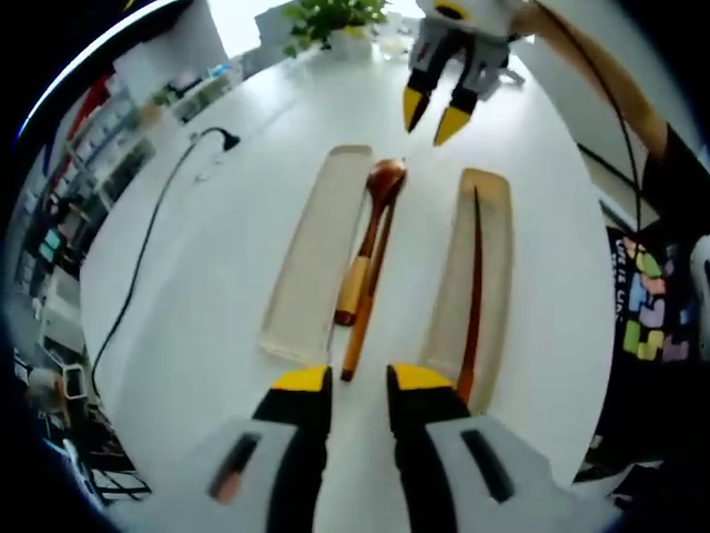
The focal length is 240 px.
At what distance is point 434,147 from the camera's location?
0.251 meters

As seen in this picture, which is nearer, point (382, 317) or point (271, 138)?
point (382, 317)

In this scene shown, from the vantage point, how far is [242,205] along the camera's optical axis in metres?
0.248

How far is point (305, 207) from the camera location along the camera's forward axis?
0.226m

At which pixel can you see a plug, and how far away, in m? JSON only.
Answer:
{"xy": [230, 140], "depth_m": 0.326}

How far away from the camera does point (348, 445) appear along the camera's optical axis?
12.1cm

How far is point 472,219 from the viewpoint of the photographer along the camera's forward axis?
19.3cm

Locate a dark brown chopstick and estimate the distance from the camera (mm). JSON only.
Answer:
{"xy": [475, 291], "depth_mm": 159}

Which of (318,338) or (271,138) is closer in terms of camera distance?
(318,338)

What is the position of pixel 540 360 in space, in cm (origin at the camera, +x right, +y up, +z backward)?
(13.5, -7.4, -12.5)

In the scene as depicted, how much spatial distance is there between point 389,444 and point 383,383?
4.6 cm

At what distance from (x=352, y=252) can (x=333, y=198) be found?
0.069 m

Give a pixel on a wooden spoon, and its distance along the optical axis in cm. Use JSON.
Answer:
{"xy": [374, 228], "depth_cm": 19.9}

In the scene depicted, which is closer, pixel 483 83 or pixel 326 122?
pixel 483 83

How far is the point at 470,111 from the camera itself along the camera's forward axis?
0.161 meters

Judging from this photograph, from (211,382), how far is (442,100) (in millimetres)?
510

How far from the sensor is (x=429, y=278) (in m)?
0.173

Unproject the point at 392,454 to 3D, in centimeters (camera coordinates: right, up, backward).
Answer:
(2.0, -12.8, -11.4)

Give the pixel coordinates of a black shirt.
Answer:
[655,321]

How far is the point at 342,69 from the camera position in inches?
19.95

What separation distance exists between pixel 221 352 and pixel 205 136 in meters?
0.547

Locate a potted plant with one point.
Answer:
[333,18]
